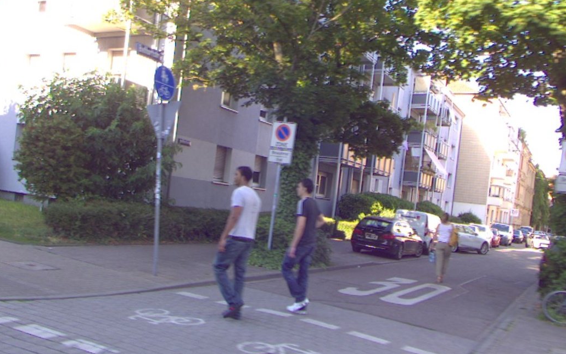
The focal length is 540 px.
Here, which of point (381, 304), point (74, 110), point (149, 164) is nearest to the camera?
point (381, 304)

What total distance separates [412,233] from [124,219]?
1272 centimetres

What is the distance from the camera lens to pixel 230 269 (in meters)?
6.72

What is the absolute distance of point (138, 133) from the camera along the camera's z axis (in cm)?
1388

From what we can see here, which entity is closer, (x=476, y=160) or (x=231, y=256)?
(x=231, y=256)

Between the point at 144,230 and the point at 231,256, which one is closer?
the point at 231,256

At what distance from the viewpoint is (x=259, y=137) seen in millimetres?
22966

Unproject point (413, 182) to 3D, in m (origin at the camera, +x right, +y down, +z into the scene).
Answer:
(9.48, 0.43, 40.05)

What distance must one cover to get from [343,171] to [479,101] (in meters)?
17.4

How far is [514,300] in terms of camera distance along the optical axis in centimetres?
1275

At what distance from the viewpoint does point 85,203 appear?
1275cm

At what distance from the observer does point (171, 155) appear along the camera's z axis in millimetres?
15202

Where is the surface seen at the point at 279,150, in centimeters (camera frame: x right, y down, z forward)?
(-10, -58, 1254)

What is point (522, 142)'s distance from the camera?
265 feet

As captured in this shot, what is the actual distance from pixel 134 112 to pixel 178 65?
1.96m

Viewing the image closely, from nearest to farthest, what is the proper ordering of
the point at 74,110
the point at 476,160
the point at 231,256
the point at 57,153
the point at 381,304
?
the point at 231,256 → the point at 381,304 → the point at 57,153 → the point at 74,110 → the point at 476,160

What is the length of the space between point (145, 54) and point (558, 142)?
8.28 meters

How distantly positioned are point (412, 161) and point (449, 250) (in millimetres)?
27054

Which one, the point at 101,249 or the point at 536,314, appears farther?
the point at 101,249

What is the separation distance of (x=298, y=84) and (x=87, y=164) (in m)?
5.78

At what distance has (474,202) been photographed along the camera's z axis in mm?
59434

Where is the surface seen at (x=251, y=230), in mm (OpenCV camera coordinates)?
(-394, 635, 6706)

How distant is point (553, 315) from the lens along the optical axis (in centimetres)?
994
